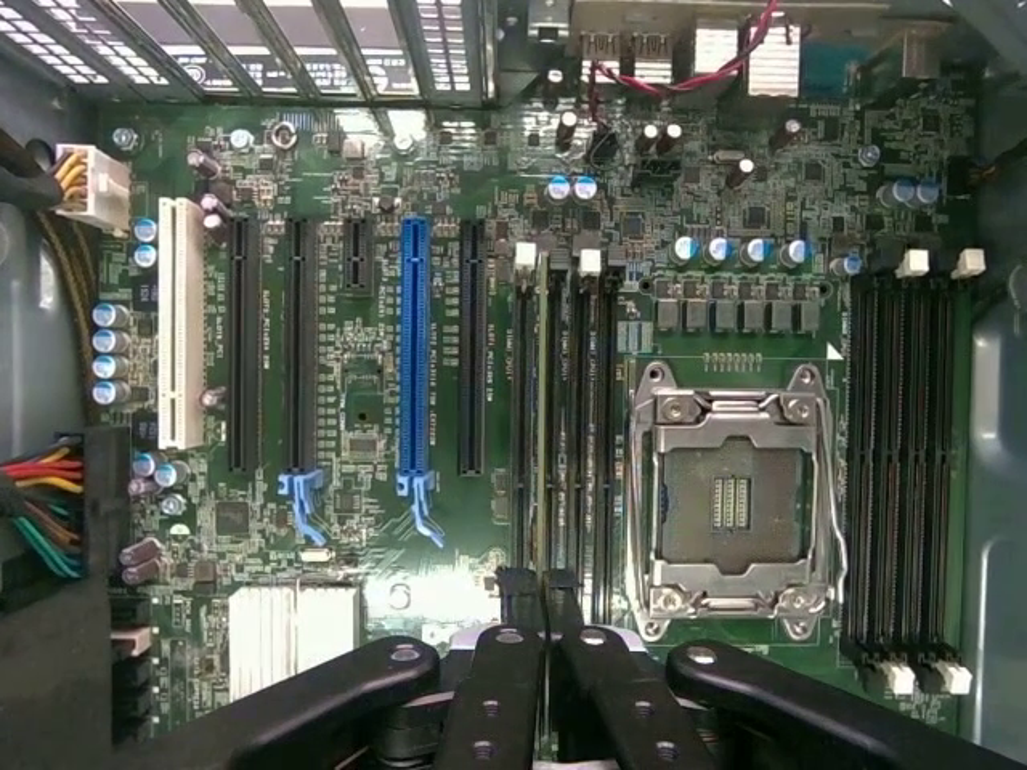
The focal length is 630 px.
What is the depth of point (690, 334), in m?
0.233
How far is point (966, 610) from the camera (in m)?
0.236
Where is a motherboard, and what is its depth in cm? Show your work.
Position in the image: (636, 345)
Opposite edges: (105, 404), (966, 402)
Apparent span = sqrt((966 - 105)^2 + (404 - 402)^2) = 861 px
True span ≈ 32.0 cm
Depth = focal length * true span / apparent span = 630 * 32.0 / 861 = 23.4 cm
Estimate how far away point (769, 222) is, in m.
0.233
